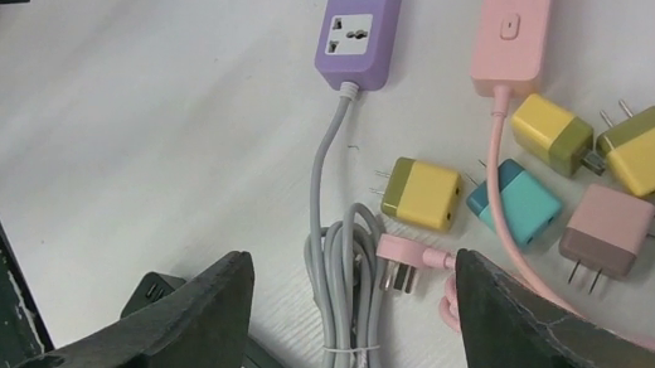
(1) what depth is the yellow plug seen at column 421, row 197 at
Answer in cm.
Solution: 35.7 cm
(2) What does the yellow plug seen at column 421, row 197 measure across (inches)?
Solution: 1.9 in
